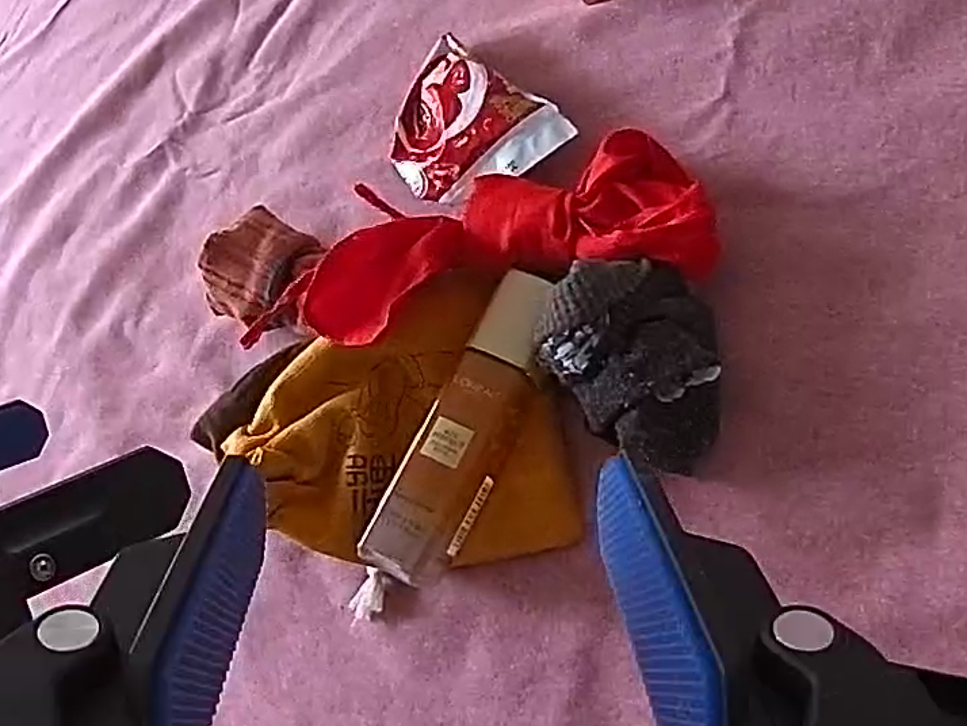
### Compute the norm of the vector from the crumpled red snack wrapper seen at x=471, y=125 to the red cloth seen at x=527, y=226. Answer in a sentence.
The distance separating the crumpled red snack wrapper and the red cloth is roughly 6.5 cm.

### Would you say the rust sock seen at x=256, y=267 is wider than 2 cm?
Yes.

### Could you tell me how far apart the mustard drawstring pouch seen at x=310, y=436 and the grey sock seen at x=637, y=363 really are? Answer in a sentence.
The mustard drawstring pouch and the grey sock seen at x=637, y=363 sit about 12.6 cm from each other.

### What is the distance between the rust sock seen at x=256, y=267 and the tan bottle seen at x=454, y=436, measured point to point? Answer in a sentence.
The distance separating the rust sock seen at x=256, y=267 and the tan bottle is roughly 12.6 cm.

